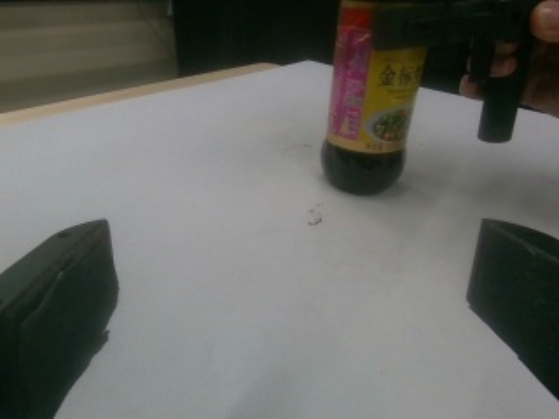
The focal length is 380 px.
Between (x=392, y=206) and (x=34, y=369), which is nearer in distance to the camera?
(x=34, y=369)

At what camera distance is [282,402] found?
6.12 inches

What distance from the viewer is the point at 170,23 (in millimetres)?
1711

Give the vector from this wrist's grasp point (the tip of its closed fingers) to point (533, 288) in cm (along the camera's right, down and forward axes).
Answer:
(4.6, 0.7, -3.9)

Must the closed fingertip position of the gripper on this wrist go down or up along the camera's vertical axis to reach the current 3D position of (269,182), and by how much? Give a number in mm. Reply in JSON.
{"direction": "up", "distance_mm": 29}

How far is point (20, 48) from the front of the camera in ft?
4.049

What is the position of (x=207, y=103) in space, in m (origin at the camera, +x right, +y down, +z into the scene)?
(-0.086, -0.126, 0.446)

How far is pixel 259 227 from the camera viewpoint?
0.254 m

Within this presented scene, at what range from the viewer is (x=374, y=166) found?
28.5 cm

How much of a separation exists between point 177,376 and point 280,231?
0.388ft

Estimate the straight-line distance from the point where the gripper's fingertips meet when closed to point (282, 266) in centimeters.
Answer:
11.4

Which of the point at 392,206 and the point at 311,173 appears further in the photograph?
the point at 311,173

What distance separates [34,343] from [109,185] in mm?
237

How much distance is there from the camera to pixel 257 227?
254mm

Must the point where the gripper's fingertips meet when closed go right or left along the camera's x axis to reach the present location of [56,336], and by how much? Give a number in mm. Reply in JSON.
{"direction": "left", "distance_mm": 43}

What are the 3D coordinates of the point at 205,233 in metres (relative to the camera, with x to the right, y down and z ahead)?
(-0.048, 0.015, 0.243)

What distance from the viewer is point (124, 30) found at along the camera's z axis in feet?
5.039

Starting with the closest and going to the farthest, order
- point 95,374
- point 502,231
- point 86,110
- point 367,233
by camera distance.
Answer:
point 502,231 < point 95,374 < point 367,233 < point 86,110

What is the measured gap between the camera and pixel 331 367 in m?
0.172

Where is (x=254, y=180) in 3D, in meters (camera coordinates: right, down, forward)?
(-0.021, -0.023, 0.305)

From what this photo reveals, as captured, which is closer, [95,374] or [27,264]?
[27,264]

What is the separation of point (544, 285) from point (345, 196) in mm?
230

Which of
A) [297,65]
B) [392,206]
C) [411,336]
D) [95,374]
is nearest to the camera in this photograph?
[95,374]

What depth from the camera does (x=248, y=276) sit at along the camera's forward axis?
214 millimetres

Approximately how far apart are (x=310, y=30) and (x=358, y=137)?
3.027 feet
